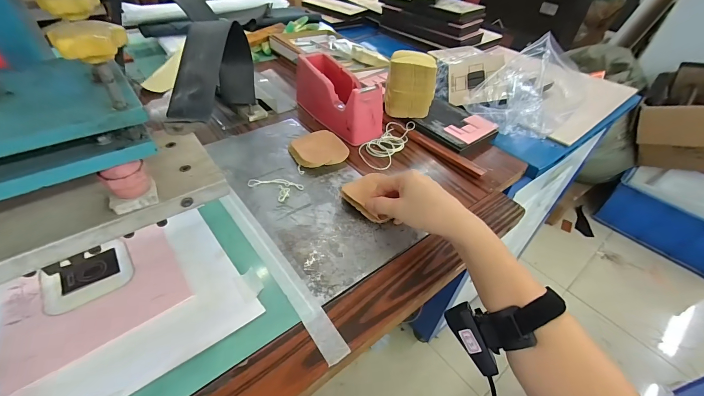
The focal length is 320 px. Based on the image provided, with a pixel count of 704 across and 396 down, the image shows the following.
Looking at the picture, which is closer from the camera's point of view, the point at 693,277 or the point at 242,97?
the point at 242,97

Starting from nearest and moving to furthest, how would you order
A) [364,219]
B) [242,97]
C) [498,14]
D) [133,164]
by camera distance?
[133,164]
[364,219]
[242,97]
[498,14]

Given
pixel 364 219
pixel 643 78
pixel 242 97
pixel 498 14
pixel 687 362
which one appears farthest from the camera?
pixel 498 14

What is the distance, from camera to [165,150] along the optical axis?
0.34 metres

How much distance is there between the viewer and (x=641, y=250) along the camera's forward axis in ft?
4.71

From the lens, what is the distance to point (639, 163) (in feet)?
4.69

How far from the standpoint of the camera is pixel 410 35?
3.142 feet

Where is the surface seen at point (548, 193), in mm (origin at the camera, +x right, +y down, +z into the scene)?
(555, -14, 897)

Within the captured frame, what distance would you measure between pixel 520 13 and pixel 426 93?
5.475 feet

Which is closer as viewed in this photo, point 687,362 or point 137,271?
point 137,271

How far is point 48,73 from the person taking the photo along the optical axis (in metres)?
0.25

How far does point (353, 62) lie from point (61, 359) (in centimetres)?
70.1

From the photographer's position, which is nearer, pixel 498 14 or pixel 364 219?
pixel 364 219

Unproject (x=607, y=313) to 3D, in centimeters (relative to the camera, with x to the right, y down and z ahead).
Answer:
(100.6, 45.5, 125.2)

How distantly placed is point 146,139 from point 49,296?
0.720 ft

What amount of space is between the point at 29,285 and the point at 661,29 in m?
2.08

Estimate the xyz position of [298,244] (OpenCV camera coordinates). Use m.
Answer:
(-0.066, 0.057, 0.391)

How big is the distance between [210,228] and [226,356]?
16.3 cm

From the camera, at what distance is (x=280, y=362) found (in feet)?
0.97

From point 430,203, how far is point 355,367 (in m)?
0.84

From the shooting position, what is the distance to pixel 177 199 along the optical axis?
0.952 ft

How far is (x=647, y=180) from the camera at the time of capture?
1.37 metres

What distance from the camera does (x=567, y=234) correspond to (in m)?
1.47
